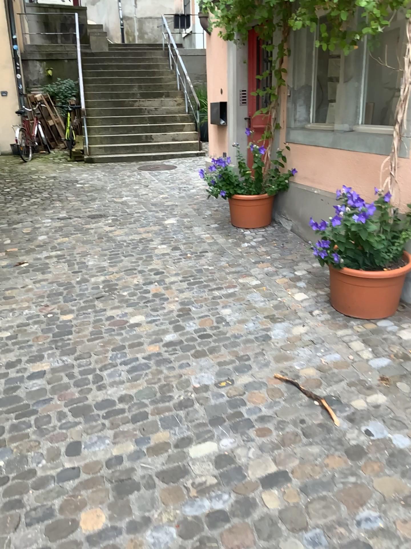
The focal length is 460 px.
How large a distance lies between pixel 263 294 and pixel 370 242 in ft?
3.02

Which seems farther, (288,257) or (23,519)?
(288,257)

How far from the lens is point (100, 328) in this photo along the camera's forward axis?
2979 mm

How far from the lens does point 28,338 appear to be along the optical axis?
2.90 m

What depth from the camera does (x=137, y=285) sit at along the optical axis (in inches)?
140

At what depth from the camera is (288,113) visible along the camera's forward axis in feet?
15.4

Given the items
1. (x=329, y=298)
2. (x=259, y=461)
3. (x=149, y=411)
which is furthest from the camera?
(x=329, y=298)

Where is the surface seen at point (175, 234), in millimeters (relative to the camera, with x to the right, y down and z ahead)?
(-292, -349, 4590)

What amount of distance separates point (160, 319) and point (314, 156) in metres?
2.11

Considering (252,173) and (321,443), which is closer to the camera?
(321,443)

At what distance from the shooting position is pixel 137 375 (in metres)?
2.51

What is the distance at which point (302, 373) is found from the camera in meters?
2.48

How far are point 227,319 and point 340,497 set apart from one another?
1.43m

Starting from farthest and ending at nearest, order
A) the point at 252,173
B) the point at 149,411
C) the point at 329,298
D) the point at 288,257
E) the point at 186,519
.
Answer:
the point at 252,173, the point at 288,257, the point at 329,298, the point at 149,411, the point at 186,519

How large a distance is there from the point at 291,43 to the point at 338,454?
390 cm

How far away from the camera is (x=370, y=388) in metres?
2.35

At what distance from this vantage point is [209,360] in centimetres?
262

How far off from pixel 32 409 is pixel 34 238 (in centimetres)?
265

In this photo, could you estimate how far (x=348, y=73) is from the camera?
3656 mm

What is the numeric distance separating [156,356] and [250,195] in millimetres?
2302

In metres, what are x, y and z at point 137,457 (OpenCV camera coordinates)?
(-0.29, 0.82, 1.98)

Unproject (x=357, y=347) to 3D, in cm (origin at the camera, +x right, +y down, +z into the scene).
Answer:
(90, 46, 269)

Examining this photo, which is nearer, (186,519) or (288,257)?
(186,519)
